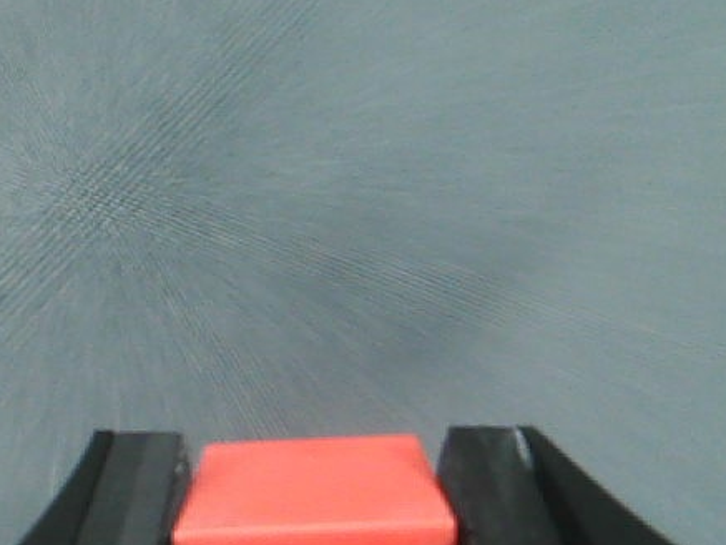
Q1. the depth at the spot at pixel (132, 183) in millimeters? Format: JSON
A1. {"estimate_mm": 230}

Q2. The spot at pixel (544, 529) is how far from the spot at pixel (600, 153) in millimeters? Format: JSON
A2. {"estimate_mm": 186}

Q3. Please give distance of the spot at pixel (132, 183) from the spot at pixel (686, 356). Report lengths in millimeters. Format: JSON
A3. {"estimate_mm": 169}

